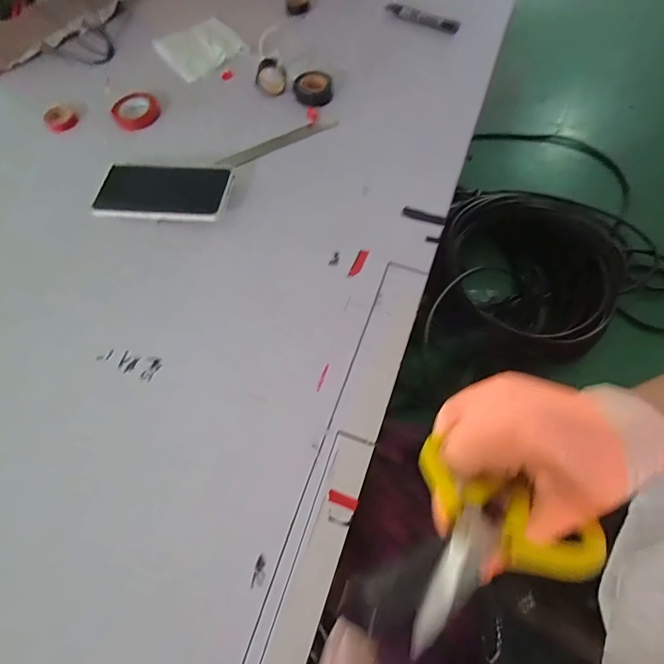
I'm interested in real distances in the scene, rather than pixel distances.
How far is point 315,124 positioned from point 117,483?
532mm

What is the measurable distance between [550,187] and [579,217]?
1.191 ft

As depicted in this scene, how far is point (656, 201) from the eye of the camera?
157.2 cm

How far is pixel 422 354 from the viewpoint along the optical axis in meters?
1.07

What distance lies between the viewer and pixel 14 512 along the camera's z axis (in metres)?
0.44

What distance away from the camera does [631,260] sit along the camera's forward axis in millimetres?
1184

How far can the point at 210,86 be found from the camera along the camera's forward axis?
22.32 inches

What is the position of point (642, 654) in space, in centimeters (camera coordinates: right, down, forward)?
(17.6, 18.3, 22.1)

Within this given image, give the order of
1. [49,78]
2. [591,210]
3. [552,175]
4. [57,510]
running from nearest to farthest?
[57,510] → [49,78] → [591,210] → [552,175]

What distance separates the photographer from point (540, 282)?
117.4 cm

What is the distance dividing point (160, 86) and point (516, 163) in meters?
1.31

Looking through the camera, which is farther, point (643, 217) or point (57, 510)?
point (643, 217)

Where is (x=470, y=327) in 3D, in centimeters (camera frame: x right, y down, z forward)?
(36.7, -1.2, 103.4)

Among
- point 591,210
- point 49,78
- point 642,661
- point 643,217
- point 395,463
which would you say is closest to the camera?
point 642,661

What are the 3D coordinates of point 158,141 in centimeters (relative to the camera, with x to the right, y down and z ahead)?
(-23.3, -25.6, 52.4)

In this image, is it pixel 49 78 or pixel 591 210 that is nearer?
pixel 49 78

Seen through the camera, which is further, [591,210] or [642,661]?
[591,210]

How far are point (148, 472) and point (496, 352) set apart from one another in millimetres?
868

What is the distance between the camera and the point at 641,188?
1.56 m

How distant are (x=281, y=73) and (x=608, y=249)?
3.703 ft

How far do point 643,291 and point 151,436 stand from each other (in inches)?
54.35

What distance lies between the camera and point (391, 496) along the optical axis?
0.39m

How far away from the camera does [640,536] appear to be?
252 mm
